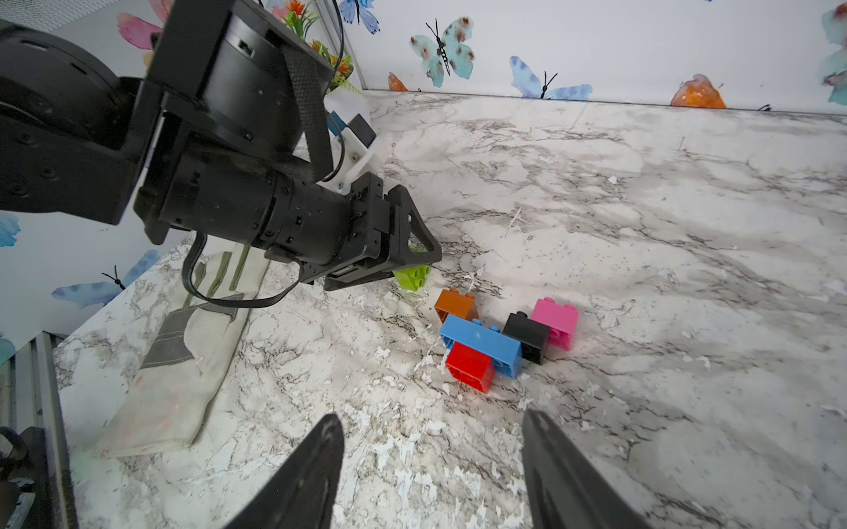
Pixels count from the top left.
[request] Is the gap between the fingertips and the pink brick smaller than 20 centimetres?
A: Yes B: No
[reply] A: Yes
